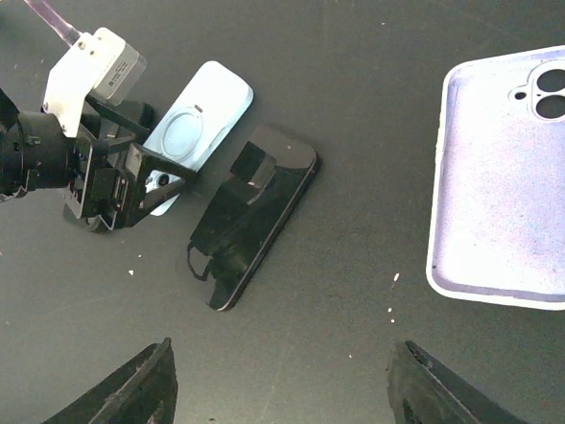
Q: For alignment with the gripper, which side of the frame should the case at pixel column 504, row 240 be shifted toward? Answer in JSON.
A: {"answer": "left"}
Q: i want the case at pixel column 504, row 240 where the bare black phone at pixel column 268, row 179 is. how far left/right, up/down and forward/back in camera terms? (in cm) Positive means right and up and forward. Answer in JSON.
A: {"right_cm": -13.4, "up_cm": 4.6, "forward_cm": 8.9}
